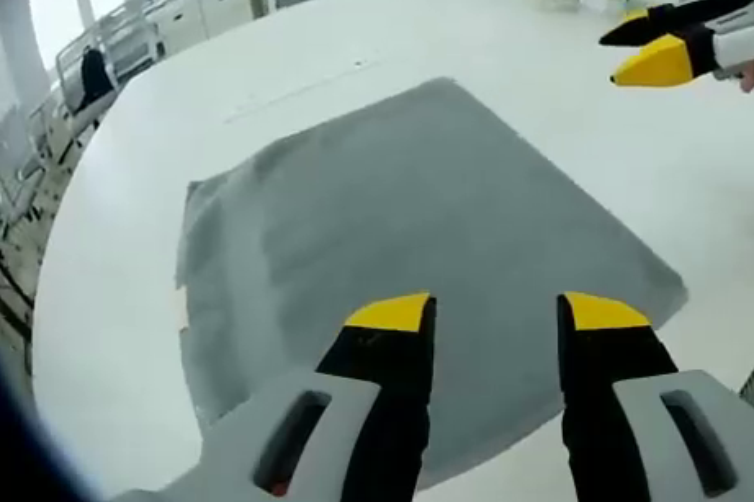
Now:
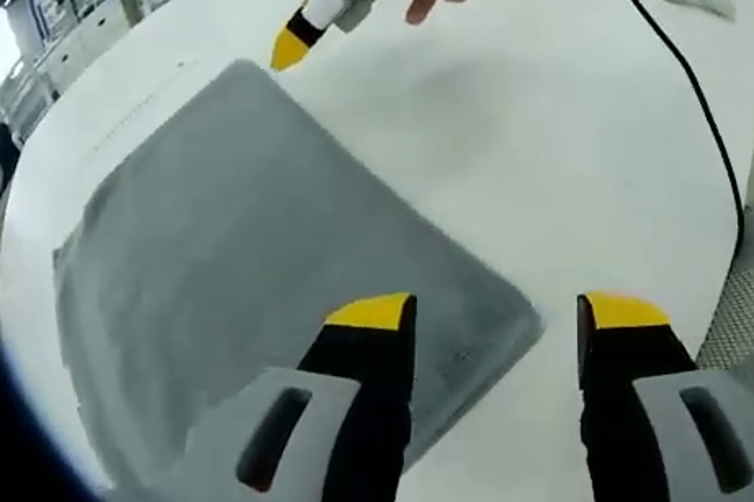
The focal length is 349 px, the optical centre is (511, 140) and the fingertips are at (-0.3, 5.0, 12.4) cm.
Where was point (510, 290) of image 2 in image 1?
[668, 270]
